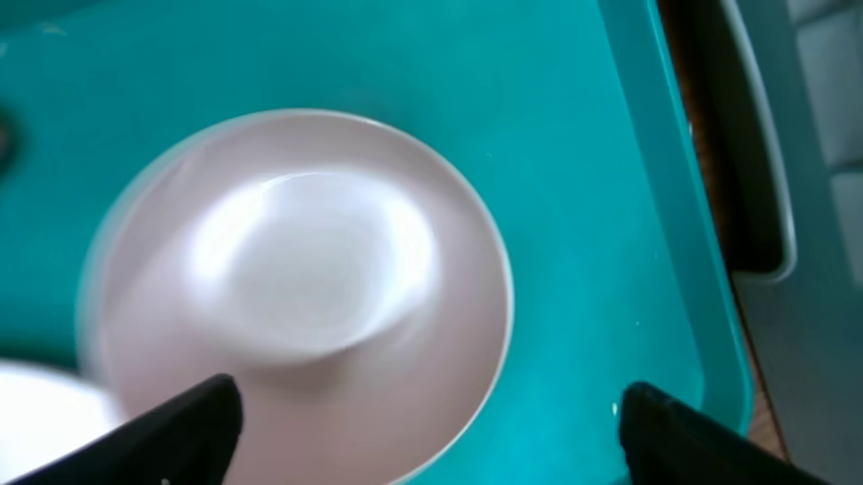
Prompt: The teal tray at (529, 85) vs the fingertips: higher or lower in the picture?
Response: Higher.

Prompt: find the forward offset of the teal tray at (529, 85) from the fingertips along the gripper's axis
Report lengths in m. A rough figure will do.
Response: Around 0.12 meters.

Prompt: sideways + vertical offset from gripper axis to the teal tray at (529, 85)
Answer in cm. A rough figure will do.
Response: Right: 4 centimeters, up: 5 centimeters.

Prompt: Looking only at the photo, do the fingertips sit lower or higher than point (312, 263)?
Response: Lower.

